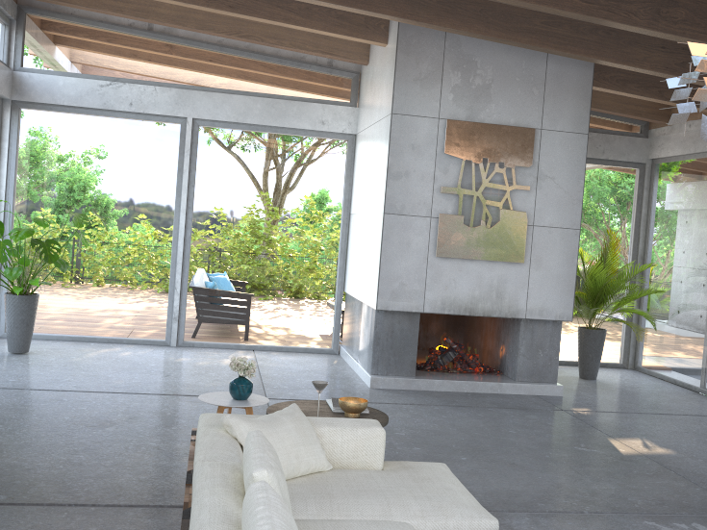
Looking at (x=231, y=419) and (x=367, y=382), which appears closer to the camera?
(x=231, y=419)

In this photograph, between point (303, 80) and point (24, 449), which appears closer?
point (24, 449)

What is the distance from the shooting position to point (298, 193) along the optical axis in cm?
1028

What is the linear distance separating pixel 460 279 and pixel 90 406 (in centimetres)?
366

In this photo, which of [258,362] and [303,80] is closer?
[258,362]

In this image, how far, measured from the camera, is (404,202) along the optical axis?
8299 mm

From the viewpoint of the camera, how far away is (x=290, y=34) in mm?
9591

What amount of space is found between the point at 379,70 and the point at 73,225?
3.94 m

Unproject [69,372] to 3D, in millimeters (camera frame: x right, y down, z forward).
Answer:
(-2634, 1001, 8028)

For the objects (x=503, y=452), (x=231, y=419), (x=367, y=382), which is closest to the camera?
(x=231, y=419)

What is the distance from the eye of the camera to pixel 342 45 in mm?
9691

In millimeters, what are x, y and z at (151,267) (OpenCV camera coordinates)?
(-2360, 33, 10063)

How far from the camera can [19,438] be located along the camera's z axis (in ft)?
18.6

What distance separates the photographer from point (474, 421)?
282 inches

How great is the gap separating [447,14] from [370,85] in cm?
200

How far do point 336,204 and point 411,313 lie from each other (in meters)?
2.36

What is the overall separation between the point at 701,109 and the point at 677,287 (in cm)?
738

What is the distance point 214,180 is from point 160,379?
295 cm

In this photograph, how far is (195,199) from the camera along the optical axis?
10.1 m

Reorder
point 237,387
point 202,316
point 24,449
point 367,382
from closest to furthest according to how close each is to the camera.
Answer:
point 237,387 < point 24,449 < point 367,382 < point 202,316

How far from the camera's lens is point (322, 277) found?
10383 millimetres

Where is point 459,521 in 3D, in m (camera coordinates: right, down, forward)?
(0.47, 1.15, 3.82)

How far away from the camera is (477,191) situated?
27.5 feet
